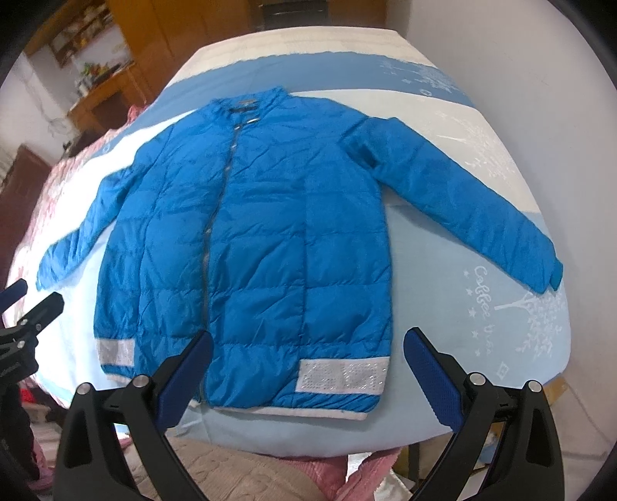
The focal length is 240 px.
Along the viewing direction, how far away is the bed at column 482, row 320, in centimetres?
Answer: Approximately 25.6 cm
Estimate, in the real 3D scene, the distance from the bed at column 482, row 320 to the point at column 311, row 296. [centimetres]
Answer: Approximately 23.9 cm
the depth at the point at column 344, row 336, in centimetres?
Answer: Approximately 24.5 cm
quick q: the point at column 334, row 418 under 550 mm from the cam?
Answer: Yes
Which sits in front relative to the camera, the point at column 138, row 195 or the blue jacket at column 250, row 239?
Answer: The blue jacket at column 250, row 239
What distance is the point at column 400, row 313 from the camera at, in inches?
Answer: Approximately 10.6 in
